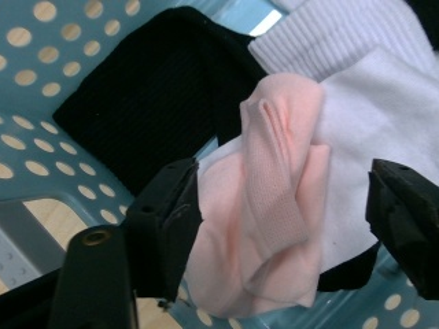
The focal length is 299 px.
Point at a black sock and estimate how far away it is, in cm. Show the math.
Position in the image: (153, 96)
Opposite edges: (105, 164), (232, 31)
Size in the image = √((232 - 105)² + (164 - 31)²) = 184 px
True size ≈ 9.8 cm
Depth = focal length · true size / size in the image = 299 · 9.8 / 184 = 15.9 cm
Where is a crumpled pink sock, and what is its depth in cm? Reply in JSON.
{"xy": [276, 206], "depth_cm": 12.6}
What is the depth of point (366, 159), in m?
0.14
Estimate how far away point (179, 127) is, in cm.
16.2
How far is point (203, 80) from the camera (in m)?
0.16
